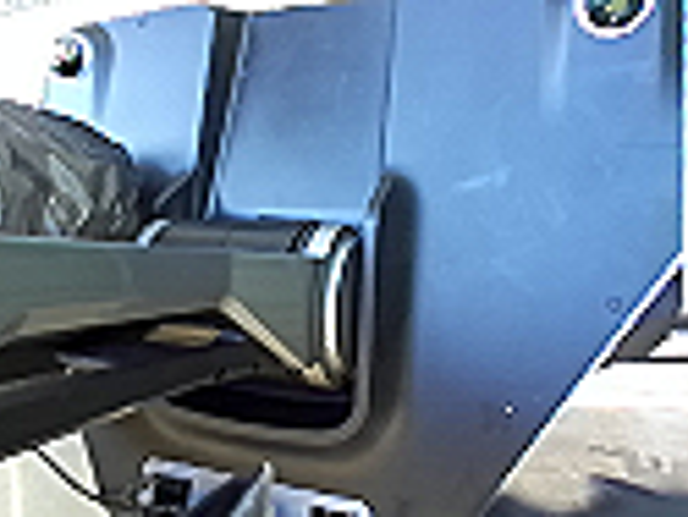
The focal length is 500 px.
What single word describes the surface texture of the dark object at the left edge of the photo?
Wrinkled
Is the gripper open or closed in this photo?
It cannot be determined
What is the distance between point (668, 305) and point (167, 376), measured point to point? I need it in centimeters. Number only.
33.7
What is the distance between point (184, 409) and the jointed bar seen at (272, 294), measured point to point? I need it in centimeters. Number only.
19.1
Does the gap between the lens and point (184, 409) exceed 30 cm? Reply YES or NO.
YES
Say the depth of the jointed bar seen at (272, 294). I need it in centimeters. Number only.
29.2
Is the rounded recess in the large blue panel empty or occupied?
The recess is occupied by the end of a dark bar with a rounded, cylindrical part.
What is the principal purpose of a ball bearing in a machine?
To reduce friction between moving parts
